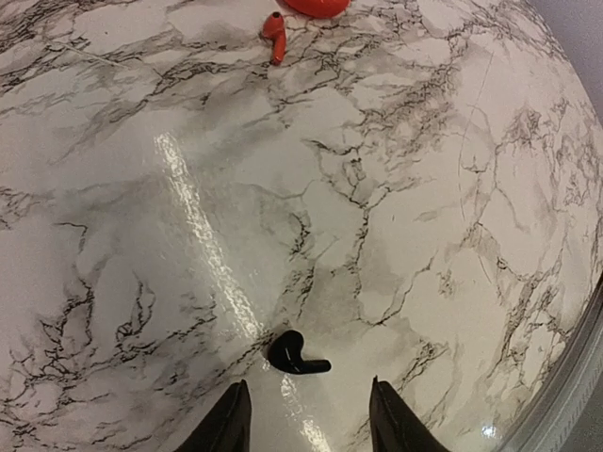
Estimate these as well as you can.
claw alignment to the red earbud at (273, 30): 2.0 cm to the left / 12.6 cm up
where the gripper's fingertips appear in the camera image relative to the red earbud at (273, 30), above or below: below
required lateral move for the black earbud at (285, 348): left
